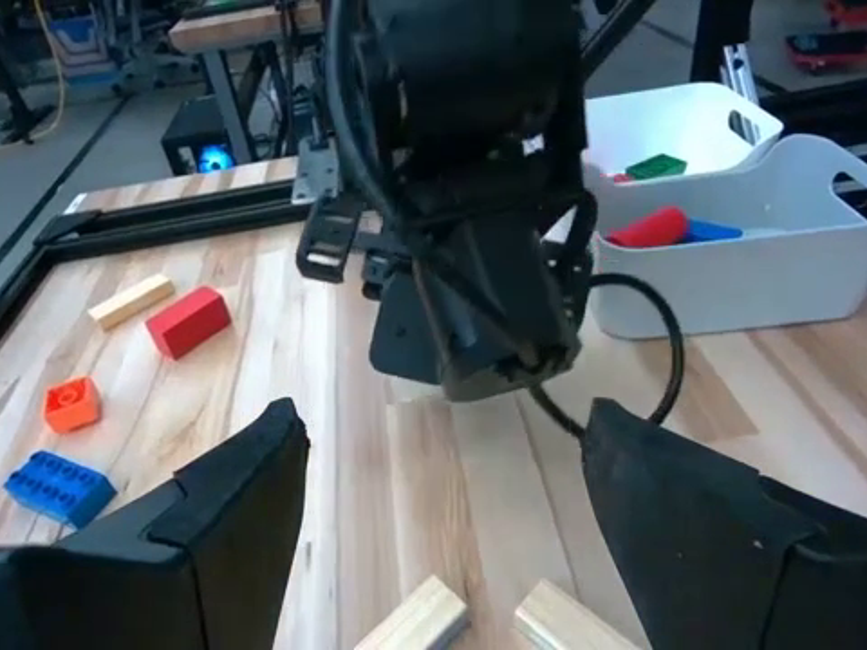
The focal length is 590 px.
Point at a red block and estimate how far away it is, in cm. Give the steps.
Position in the image: (195, 316)
Edges: (156, 343), (223, 299)
Size in pixels = √((223 - 156)² + (343 - 299)²) = 80 px
Actual size ≈ 6.5 cm
Depth = focal length × actual size / size in pixels = 590 × 6.5 / 80 = 47.9 cm
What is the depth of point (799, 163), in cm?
45.2
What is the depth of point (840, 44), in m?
2.521
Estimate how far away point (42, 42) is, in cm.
432.6
